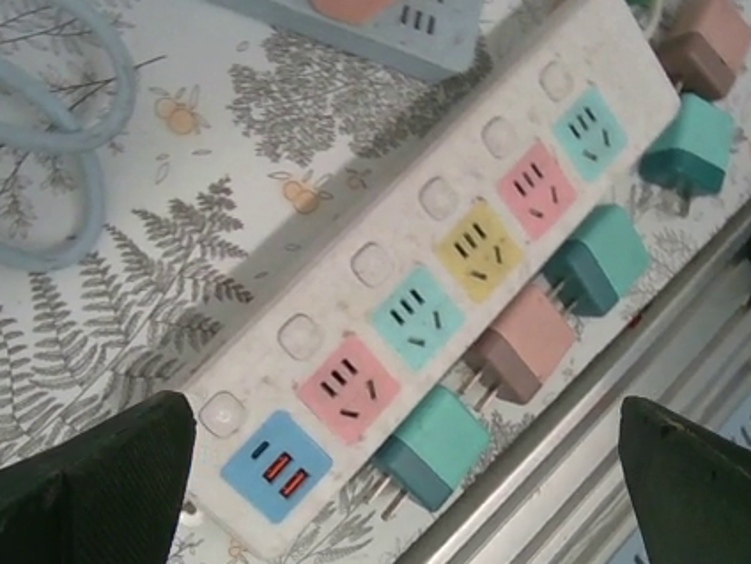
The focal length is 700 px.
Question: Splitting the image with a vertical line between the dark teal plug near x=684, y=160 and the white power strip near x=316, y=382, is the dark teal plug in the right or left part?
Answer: Right

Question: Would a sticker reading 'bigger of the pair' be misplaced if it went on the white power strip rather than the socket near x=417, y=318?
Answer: No

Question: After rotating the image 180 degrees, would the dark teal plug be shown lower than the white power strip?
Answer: Yes

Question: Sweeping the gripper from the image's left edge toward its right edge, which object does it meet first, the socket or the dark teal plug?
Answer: The socket

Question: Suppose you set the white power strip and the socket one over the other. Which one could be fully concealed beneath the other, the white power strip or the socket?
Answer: The socket

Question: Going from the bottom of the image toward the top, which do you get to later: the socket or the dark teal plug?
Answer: The dark teal plug

